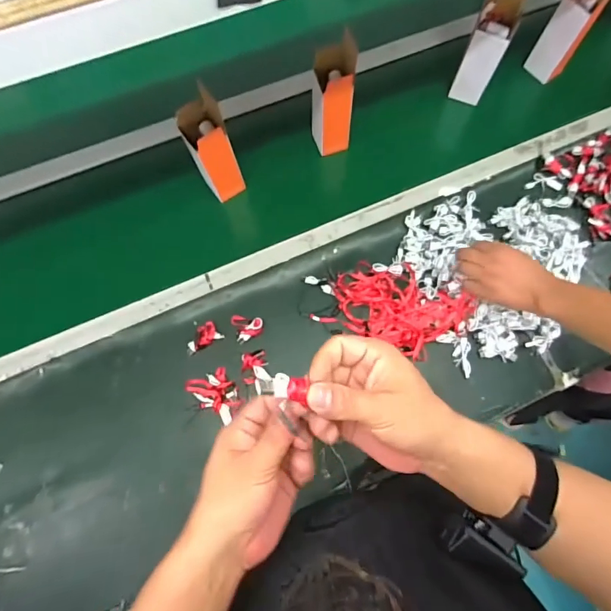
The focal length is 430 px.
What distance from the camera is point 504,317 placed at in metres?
0.740

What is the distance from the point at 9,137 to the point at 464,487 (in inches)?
48.16

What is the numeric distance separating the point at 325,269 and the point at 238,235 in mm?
350

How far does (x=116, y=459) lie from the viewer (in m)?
0.740

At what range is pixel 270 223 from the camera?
1031 millimetres

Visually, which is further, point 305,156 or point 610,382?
point 305,156

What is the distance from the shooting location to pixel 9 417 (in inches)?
29.42

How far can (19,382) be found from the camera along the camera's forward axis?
77.0cm

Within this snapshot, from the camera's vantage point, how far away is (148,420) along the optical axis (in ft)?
2.461

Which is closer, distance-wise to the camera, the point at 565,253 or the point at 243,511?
the point at 243,511

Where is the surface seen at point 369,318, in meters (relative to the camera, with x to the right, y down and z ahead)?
(0.115, 0.022, 0.763)

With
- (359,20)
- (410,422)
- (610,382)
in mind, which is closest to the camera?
(410,422)

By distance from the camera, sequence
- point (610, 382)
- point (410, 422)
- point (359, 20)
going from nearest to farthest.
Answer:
point (410, 422)
point (610, 382)
point (359, 20)

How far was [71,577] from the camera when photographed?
0.694m

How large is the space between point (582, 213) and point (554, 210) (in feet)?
0.189

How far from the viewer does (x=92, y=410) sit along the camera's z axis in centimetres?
75.8

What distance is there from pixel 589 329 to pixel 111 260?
108.2 cm

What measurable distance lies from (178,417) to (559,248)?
731 mm

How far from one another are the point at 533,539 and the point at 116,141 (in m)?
1.029

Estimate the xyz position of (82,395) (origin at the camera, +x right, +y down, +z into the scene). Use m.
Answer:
(-0.369, 0.148, 0.760)

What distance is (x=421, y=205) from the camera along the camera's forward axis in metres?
0.811

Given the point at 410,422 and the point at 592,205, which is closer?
the point at 410,422

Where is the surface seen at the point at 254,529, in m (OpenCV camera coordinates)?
(-0.037, 0.169, 0.344)
